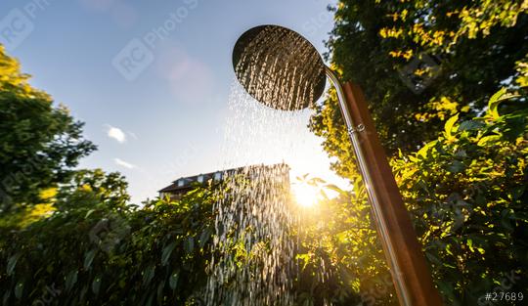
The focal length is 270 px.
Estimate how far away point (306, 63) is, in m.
0.627
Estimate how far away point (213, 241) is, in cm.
63.5
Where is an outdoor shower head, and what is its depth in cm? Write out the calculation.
Position in the image: (279, 67)
Edge pixels: (238, 40), (320, 95)
Span in the image = sqrt((320 - 238)**2 + (95 - 40)**2) = 99 px
Real span ~ 24.0 cm
Distance from the camera = focal length * real span / span in the image = 270 * 24.0 / 99 = 65.5 cm
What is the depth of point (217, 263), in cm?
63.8
